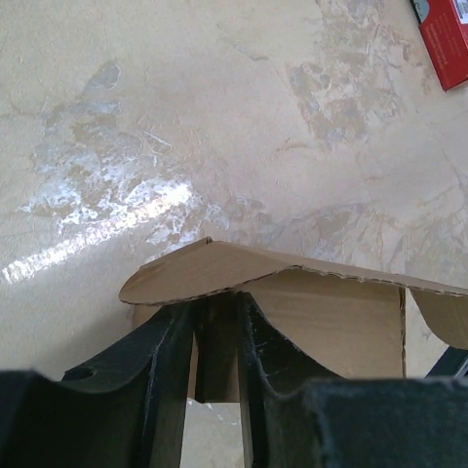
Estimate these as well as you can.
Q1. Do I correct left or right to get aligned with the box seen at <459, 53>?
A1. right

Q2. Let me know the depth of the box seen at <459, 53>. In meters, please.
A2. 0.415

